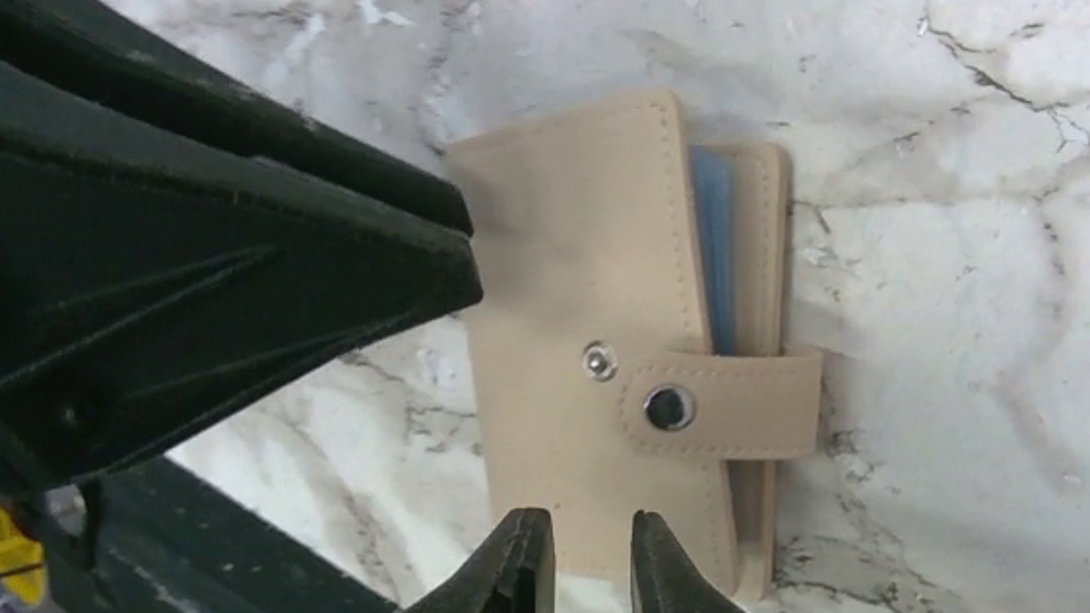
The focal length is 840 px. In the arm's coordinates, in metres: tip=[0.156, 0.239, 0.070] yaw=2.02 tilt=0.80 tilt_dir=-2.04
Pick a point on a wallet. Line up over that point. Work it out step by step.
Wallet: pixel (635, 421)
Spot straight below the gripper: (682, 474)
Error right in the image ~ -0.006 m
Error up in the image ~ 0.014 m
Image right, in the arm's axes = (cos(yaw), sin(yaw)) = (cos(2.02), sin(2.02)) = (-0.434, 0.901)
Image up, in the arm's axes = (-sin(yaw), cos(yaw)) = (-0.901, -0.434)
Move = error right * image right + error up * image up = -0.006 * (-0.434, 0.901) + 0.014 * (-0.901, -0.434) = (-0.010, -0.011) m
Target = tip + move = (0.156, 0.239) + (-0.010, -0.011) = (0.146, 0.228) m
Length of the move = sqrt((-0.010)**2 + (-0.011)**2) = 0.015 m
Lined up already (within 0.02 m)? 0.015 < 0.02, so yes
